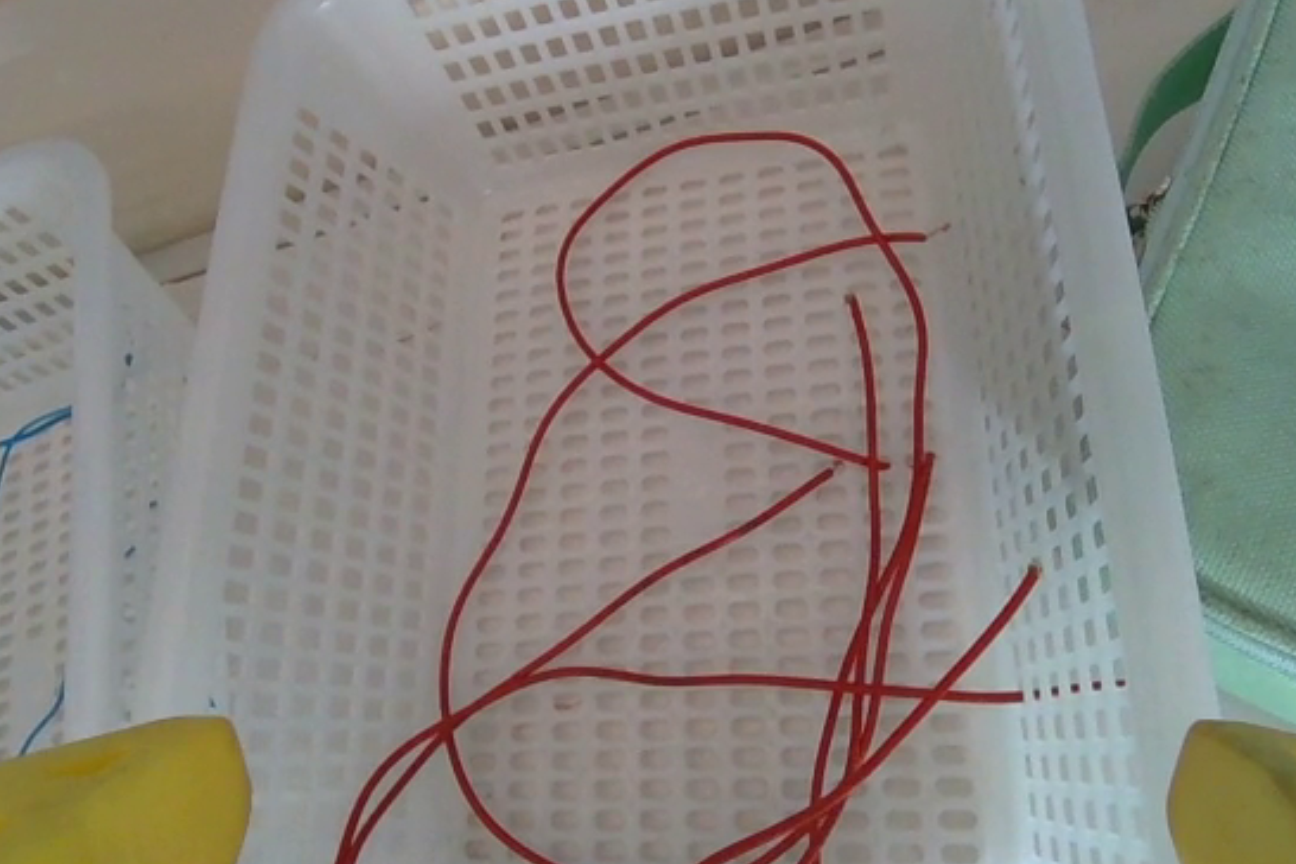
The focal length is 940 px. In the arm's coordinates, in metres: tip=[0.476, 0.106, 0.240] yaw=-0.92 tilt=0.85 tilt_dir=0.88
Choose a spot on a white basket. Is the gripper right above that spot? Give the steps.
White basket: at (466, 77)
Spot straight below the gripper: (866, 776)
Offset right in the picture ≈ -0.135 m
Offset up in the picture ≈ 0.250 m
Picture right, in the arm's axes = (cos(yaw), sin(yaw)) = (cos(-0.92), sin(-0.92)) = (0.606, -0.796)
Picture up, in the arm's axes = (-sin(yaw), cos(yaw)) = (0.796, 0.606)
Move = offset right × picture right + offset up × picture up = -0.135 × (0.606, -0.796) + 0.250 × (0.796, 0.606) = (0.117, 0.259) m
Target = tip + move = (0.476, 0.106) + (0.117, 0.259) = (0.593, 0.365) m
Length of the move = √(0.117² + 0.259²) = 0.284 m
Lined up (within 0.02 m)? 0.284 ≥ 0.02, so no
